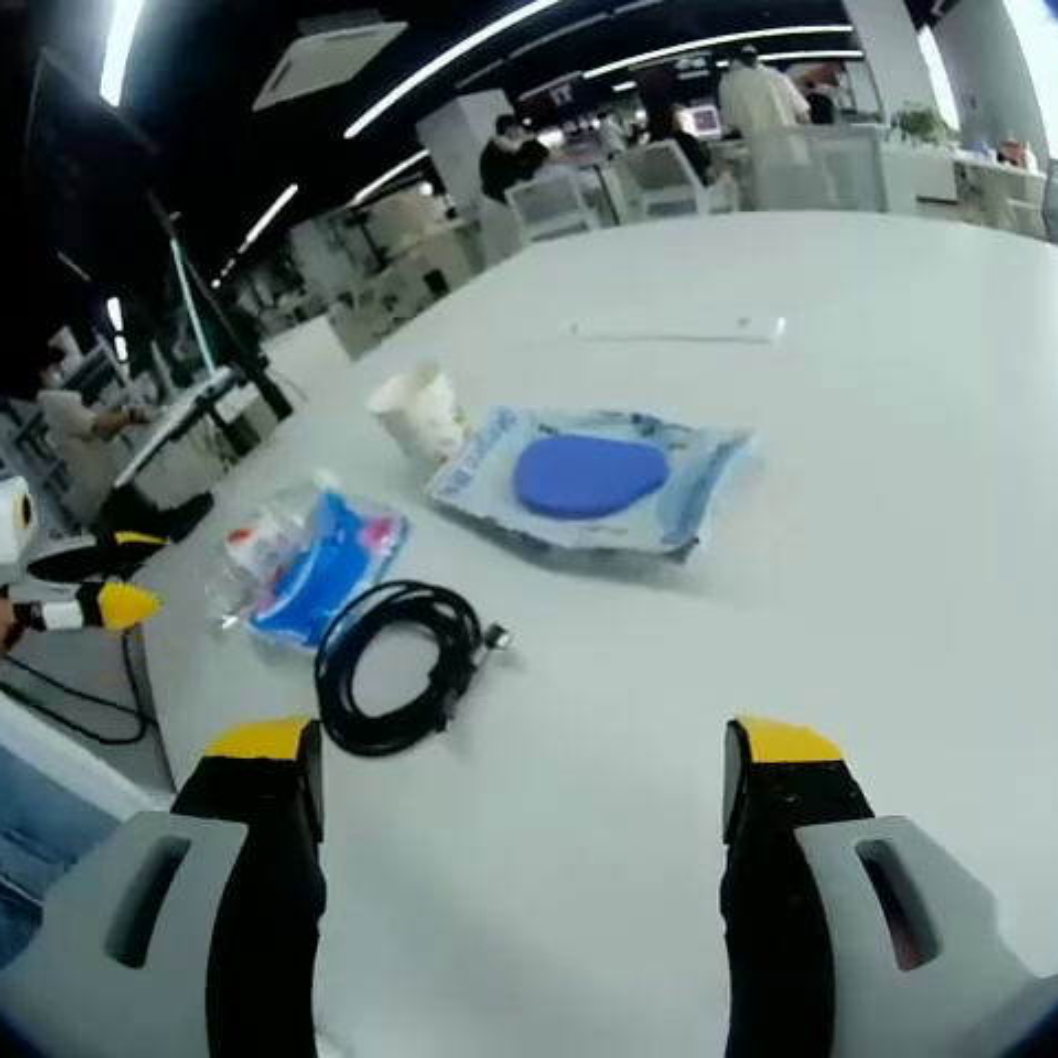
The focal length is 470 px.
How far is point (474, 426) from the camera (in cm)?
43.0
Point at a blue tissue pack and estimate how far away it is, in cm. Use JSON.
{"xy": [479, 483], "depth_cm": 33.8}
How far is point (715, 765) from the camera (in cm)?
15.1
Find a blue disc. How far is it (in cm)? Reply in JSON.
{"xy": [571, 474], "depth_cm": 29.4}
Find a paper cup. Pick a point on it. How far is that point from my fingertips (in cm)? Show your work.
Where the fingertips would meet: at (550, 706), depth: about 12.8 cm
Paper cup: at (415, 406), depth: about 32.4 cm
Ahead = object depth - fingertip depth = 32.4 - 12.8 = 19.6 cm
Right of the fingertips: about -8.0 cm
Down from the fingertips: about -13.3 cm
Straight-line distance = sqrt(ahead^2 + right^2 + down^2) = sqrt(19.6^2 + (-8.0)^2 + (-13.3)^2) = 25.0 cm
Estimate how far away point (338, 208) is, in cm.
425.8
